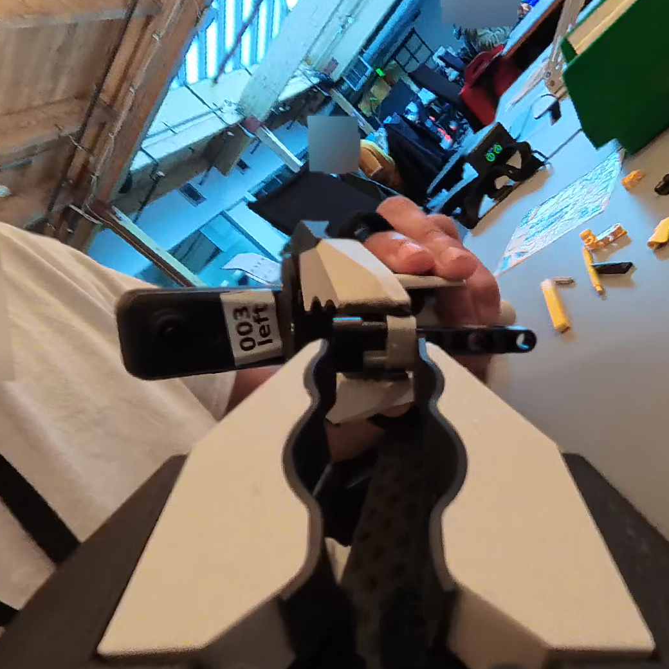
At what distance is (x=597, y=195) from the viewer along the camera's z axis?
489 millimetres

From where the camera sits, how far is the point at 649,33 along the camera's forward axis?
432mm

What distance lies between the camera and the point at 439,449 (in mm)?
102

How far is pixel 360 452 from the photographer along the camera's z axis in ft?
1.66

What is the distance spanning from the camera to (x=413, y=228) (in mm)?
236

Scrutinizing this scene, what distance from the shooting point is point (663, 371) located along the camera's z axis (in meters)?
0.24
